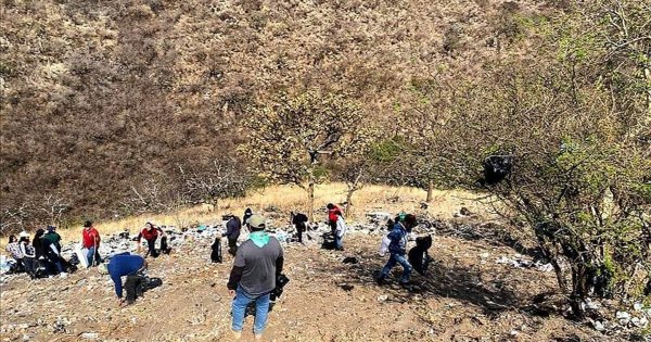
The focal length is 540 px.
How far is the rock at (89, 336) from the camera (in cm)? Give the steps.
Endpoints: (79, 336), (99, 335)
Physical size: about 32.2 cm
Size in the image = sqrt((99 - 79)^2 + (336 - 335)^2) = 20 px
Depth = focal length * physical size / size in the image = 540 * 32.2 / 20 = 869.4 cm
